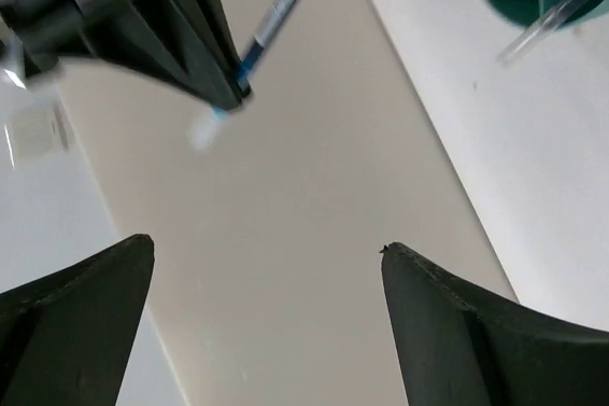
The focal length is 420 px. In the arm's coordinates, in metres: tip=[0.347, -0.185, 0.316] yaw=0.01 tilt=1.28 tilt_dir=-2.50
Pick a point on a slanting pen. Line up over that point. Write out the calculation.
Slanting pen: pixel (278, 10)
Spot straight below the gripper: right of the image
Gap right in the image ~ -0.111 m
Gap up in the image ~ -0.053 m
Image right, in the arm's axes = (cos(yaw), sin(yaw)) = (cos(0.01), sin(0.01)) = (1.000, 0.010)
Image up, in the arm's axes = (-sin(yaw), cos(yaw)) = (-0.010, 1.000)
Move = gap right * image right + gap up * image up = -0.111 * (1.000, 0.010) + (-0.053) * (-0.010, 1.000) = (-0.110, -0.054) m
Target = tip + move = (0.347, -0.185) + (-0.110, -0.054) = (0.237, -0.239) m
Distance to move = sqrt((-0.110)**2 + (-0.054)**2) = 0.123 m
Lined up already (within 0.02 m)? 0.123 >= 0.02, so no
